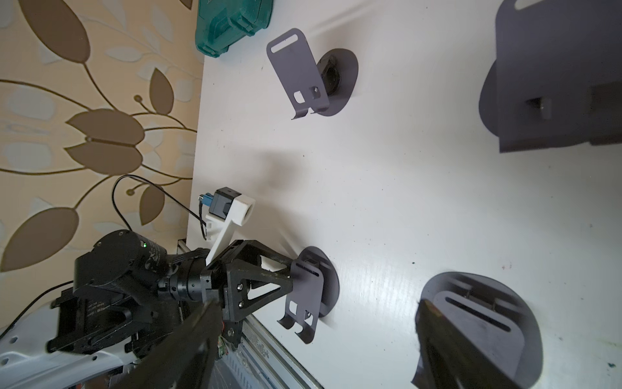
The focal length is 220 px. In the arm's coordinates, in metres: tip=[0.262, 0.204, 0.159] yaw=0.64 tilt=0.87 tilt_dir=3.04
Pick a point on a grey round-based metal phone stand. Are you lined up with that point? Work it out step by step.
Grey round-based metal phone stand: at (482, 307)
Going straight down, the gripper lands at: (423, 258)
Gap right in the image ≈ 0.046 m
Gap up in the image ≈ -0.025 m
Image right, in the arm's axes = (cos(yaw), sin(yaw)) = (cos(0.64), sin(0.64)) = (0.802, 0.597)
Image up, in the arm's axes = (-sin(yaw), cos(yaw)) = (-0.597, 0.802)
Move = gap right × image right + gap up × image up = 0.046 × (0.802, 0.597) + (-0.025) × (-0.597, 0.802) = (0.052, 0.007) m
Target = tip + move = (0.262, 0.204) + (0.052, 0.007) = (0.314, 0.211) m
Distance to move = √(0.052² + 0.007²) = 0.052 m
Lined up (within 0.02 m)? 0.052 ≥ 0.02, so no
